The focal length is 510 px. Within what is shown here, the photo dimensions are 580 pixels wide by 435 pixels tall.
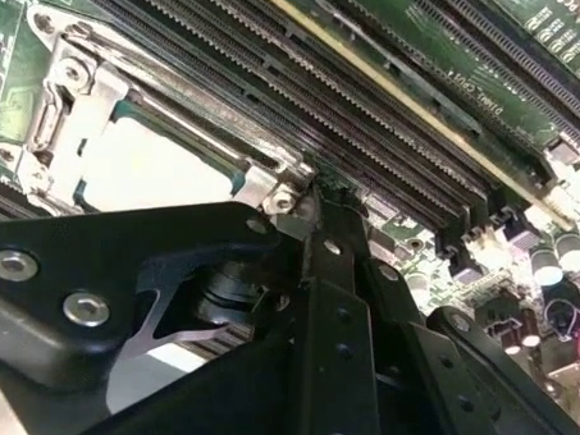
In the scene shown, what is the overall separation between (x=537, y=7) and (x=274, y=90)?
6.4 centimetres

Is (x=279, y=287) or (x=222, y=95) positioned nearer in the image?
(x=279, y=287)

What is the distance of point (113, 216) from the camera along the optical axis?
92 millimetres

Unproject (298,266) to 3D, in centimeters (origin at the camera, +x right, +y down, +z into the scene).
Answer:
(0.2, 1.1, 11.8)

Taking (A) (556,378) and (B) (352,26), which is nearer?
(B) (352,26)

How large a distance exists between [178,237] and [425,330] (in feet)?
0.166

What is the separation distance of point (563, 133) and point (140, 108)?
0.374ft

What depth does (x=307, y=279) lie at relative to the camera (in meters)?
0.103

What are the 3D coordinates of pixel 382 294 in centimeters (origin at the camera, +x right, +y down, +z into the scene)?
(2.1, 1.7, 11.3)

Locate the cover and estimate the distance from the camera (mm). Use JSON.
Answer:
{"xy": [91, 99], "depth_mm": 143}

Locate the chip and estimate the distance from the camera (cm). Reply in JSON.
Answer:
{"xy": [149, 161], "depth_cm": 15.3}

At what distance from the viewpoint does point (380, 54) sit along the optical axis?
4.91 inches

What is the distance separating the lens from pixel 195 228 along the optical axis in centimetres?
10.3

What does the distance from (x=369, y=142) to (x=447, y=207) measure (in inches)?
1.23

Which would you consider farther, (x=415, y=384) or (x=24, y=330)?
(x=415, y=384)

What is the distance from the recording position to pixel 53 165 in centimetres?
16.2

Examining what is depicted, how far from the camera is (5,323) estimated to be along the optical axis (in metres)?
0.065

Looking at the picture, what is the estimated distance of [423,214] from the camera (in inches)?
6.01

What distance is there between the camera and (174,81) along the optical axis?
13.9 cm
